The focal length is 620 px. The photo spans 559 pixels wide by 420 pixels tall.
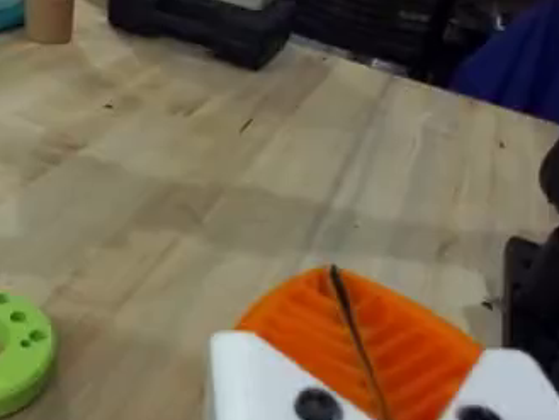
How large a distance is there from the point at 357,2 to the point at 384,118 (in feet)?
4.02

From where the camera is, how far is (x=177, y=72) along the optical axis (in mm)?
820

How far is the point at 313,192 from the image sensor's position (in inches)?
25.04

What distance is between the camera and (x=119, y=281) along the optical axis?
1.462ft

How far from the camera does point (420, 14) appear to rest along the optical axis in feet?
6.40

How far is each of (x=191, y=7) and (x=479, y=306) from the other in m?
0.58

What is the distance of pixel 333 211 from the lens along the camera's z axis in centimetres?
61.3

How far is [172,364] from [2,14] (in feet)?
2.01

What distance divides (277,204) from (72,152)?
206mm

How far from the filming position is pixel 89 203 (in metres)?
0.52

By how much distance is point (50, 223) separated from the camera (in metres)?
0.48

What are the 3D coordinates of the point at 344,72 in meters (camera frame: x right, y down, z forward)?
(0.093, -0.205, 0.974)

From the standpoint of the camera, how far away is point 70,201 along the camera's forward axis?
515 millimetres

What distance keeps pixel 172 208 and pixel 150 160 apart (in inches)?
3.29

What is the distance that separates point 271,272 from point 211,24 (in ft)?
1.65

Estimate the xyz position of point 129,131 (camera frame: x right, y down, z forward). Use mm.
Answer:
(-159, -84, 649)

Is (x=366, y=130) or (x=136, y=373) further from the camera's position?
(x=366, y=130)

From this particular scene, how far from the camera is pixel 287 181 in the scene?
0.64 meters

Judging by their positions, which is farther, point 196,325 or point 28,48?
point 28,48

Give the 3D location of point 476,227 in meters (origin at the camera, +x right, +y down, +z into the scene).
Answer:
(0.195, 0.019, 0.663)

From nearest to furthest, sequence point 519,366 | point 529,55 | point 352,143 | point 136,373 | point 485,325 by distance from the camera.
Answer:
point 519,366 → point 136,373 → point 485,325 → point 352,143 → point 529,55

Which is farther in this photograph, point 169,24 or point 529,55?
point 529,55

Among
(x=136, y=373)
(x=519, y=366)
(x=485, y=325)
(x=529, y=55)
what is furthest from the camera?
(x=529, y=55)
